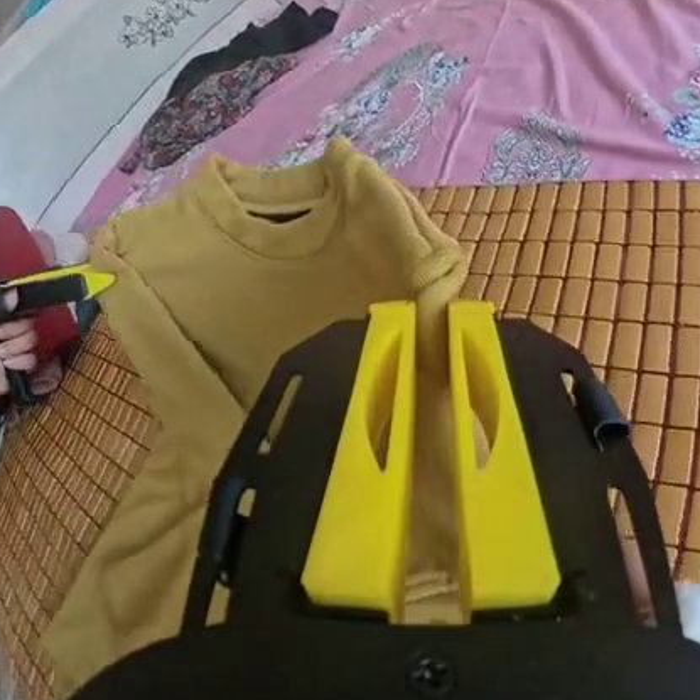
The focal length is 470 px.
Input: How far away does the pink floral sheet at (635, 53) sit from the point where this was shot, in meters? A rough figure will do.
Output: 0.45 m
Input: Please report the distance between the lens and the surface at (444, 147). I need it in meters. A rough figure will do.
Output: 0.55 m
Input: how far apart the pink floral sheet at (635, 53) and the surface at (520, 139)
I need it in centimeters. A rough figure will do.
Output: 21 cm
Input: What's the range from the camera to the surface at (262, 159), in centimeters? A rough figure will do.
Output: 81 cm
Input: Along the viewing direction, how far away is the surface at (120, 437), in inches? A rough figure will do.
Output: 24 in
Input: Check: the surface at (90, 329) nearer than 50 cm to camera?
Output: No
